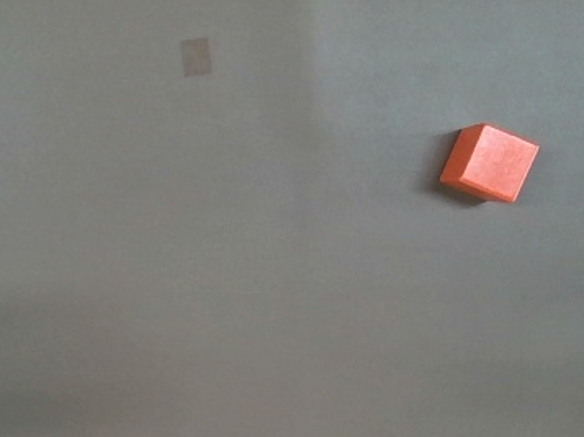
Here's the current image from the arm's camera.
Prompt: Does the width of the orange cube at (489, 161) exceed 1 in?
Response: Yes

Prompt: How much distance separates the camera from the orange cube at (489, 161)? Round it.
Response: 50 cm

